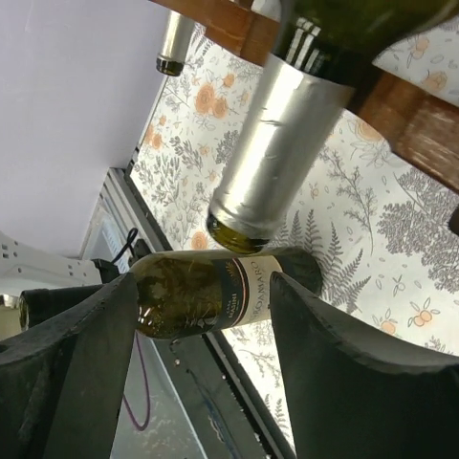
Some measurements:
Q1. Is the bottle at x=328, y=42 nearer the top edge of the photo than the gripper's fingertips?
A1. yes

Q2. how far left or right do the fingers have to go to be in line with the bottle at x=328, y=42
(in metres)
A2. 0.034 metres right

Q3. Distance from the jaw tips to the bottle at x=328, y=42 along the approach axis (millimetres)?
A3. approx. 18 millimetres

